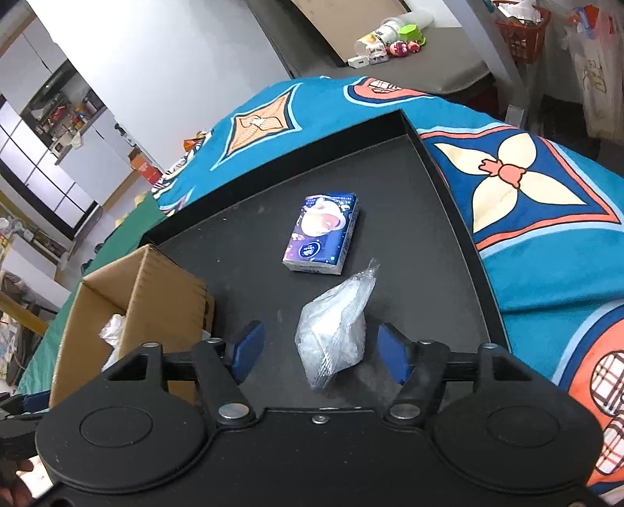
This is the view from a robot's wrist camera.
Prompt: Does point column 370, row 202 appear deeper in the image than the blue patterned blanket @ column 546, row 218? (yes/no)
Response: yes

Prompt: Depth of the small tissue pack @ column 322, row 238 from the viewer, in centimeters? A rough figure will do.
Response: Roughly 22 centimeters.

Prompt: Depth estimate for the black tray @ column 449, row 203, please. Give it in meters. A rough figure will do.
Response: Maybe 0.19 meters.

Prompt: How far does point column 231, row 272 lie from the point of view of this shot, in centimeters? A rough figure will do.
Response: 28 centimeters or so.

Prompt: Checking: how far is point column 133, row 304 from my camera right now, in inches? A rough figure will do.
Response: Estimated at 7 inches.

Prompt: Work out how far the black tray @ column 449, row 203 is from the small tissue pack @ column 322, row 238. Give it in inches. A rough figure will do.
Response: Estimated: 4 inches.

